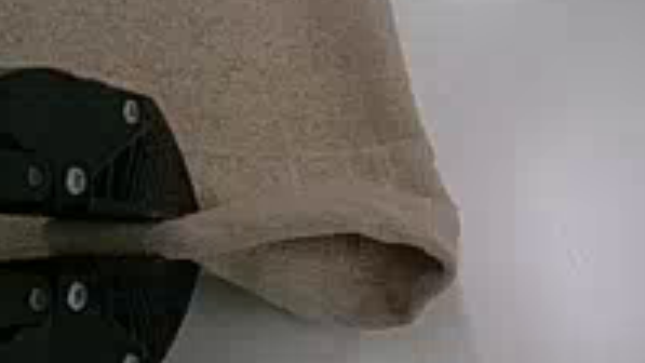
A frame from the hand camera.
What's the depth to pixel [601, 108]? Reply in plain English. The distance between the lens and pixel [601, 108] is 13.6 in.
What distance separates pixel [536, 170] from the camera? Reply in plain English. Relative to the camera, pixel [536, 170] sits at a depth of 12.0 in.
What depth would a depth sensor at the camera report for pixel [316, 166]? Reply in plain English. Seen from the camera, pixel [316, 166] lies at a depth of 10.4 in.
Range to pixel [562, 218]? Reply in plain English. The distance from the camera to pixel [562, 218] comes out to 11.3 in.
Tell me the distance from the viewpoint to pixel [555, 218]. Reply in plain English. The distance from the camera to pixel [555, 218] is 11.3 in.
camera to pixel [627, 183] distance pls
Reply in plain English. The camera is separated from pixel [627, 183] by 12.3 in.
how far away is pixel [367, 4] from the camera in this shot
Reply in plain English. Seen from the camera, pixel [367, 4] lies at a depth of 12.2 in.
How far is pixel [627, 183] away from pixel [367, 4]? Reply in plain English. As the crow flies, pixel [627, 183] to pixel [367, 4] is 5.6 in.
